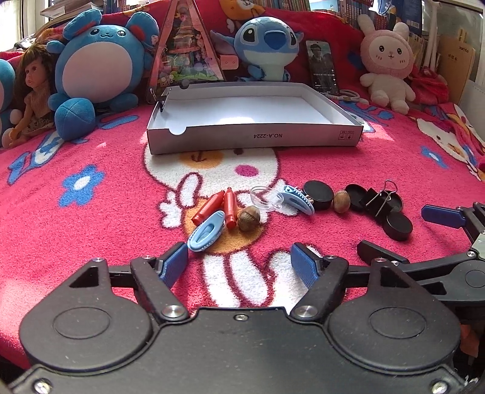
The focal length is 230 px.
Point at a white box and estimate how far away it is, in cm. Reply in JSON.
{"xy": [218, 115], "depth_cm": 35.8}
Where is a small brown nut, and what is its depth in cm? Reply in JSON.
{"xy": [250, 216], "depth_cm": 17.8}
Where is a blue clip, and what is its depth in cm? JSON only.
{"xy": [206, 234], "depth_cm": 16.9}
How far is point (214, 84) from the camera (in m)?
0.424
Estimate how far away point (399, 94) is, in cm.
47.1
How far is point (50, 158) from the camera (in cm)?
26.2
